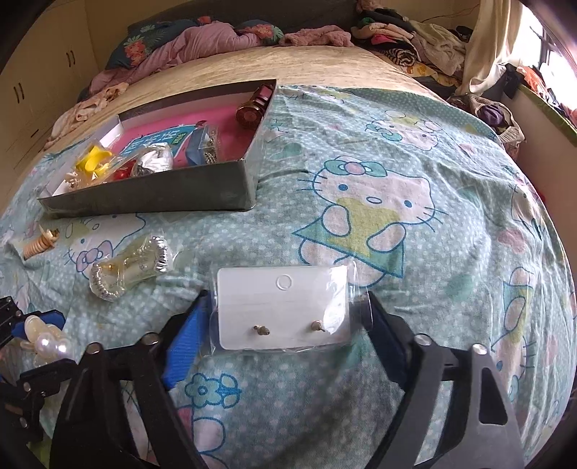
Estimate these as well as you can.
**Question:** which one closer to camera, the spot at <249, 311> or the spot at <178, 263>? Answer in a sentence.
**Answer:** Looking at the spot at <249, 311> and the spot at <178, 263>, the camera sits closer to the spot at <249, 311>.

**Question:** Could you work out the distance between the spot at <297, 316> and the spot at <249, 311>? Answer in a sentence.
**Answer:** Taking depth into account, the spot at <297, 316> and the spot at <249, 311> are 2.2 cm apart.

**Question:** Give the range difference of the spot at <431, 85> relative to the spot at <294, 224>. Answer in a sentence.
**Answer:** The spot at <431, 85> is farther from the camera than the spot at <294, 224> by 81.0 cm.

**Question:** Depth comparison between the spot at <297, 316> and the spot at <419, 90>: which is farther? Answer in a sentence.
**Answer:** In this photo, of the spot at <297, 316> and the spot at <419, 90>, the more distant one is the spot at <419, 90>.

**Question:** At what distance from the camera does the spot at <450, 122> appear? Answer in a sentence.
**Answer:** Along the camera's viewing axis, the spot at <450, 122> is 24.8 cm out.

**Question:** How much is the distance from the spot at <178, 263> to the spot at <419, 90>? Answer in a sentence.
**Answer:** The spot at <178, 263> and the spot at <419, 90> sit about 60.8 cm from each other.

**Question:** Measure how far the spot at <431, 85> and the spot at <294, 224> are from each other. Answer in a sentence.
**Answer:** The 3D distance between the spot at <431, 85> and the spot at <294, 224> comes to 157.2 cm.

